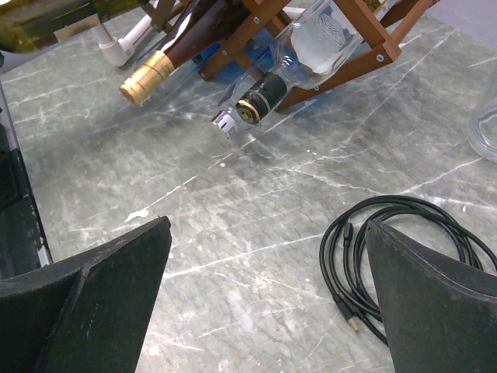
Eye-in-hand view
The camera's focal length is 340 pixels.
How far does the wine bottle seen at (22,26) sit to either side of the jaws? That's 30.5 cm left.
Robot, how far forward along the gripper's axis is the wine bottle seen at (22,26) from your fingertips? Roughly 32.1 cm ahead of the tips.
